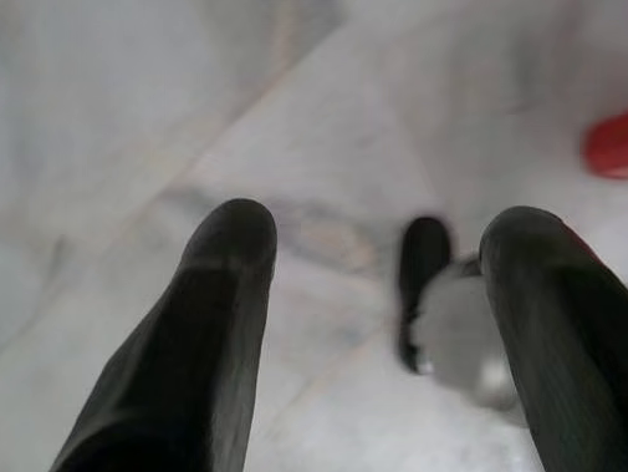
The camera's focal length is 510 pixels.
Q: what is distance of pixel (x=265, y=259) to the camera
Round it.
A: Its depth is about 10cm.
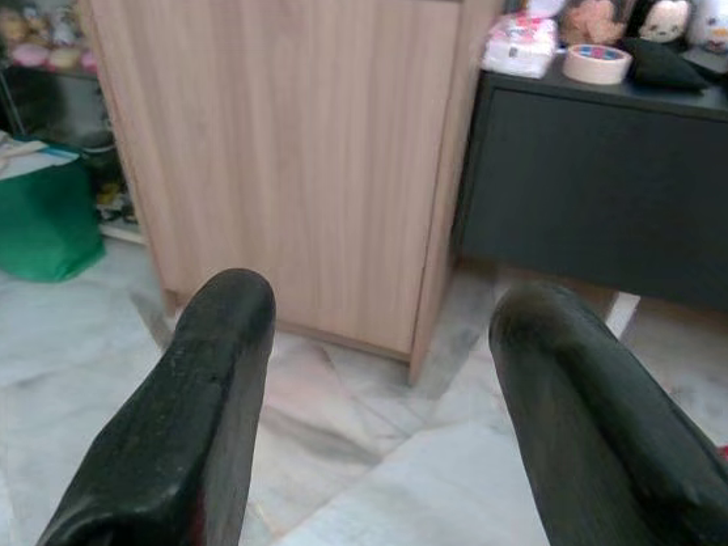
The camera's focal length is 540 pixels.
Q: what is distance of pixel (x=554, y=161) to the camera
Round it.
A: Its depth is about 88cm.
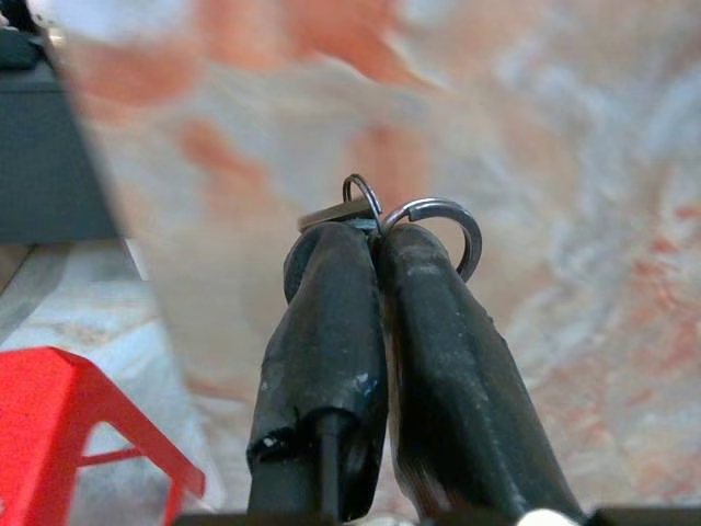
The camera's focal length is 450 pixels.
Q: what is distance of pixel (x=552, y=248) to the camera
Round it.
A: Its depth is about 21cm.
